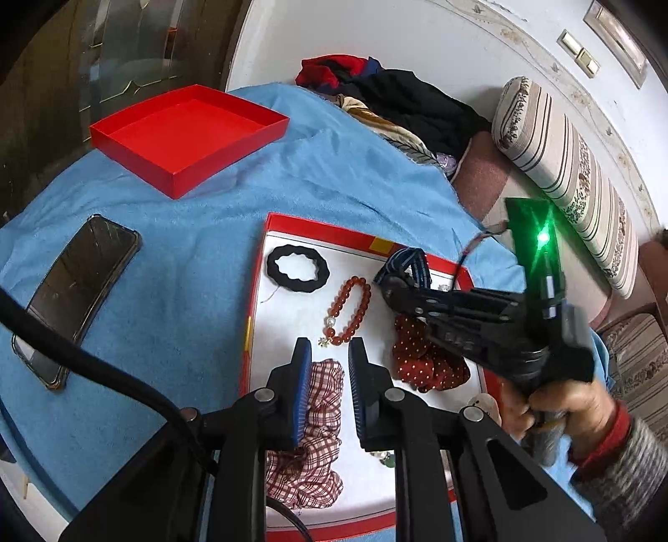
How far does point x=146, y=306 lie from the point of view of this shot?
~161 millimeters
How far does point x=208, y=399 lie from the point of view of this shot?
~146 millimeters
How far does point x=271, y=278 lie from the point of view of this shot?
~215 millimeters
